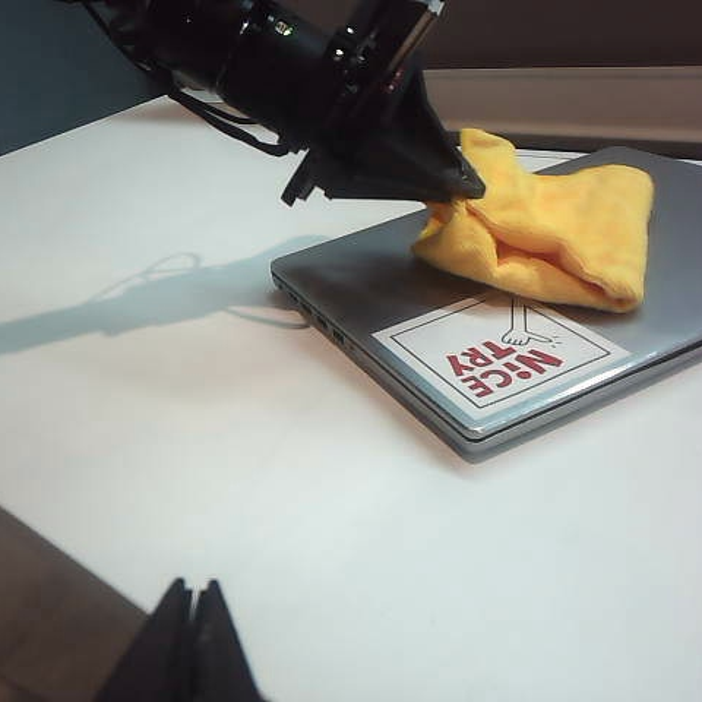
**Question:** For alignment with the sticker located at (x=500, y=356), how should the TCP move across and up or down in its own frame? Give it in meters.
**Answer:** Right 0.127 m / down 0.099 m

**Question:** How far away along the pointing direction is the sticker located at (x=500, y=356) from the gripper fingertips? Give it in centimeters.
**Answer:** 22.7 cm

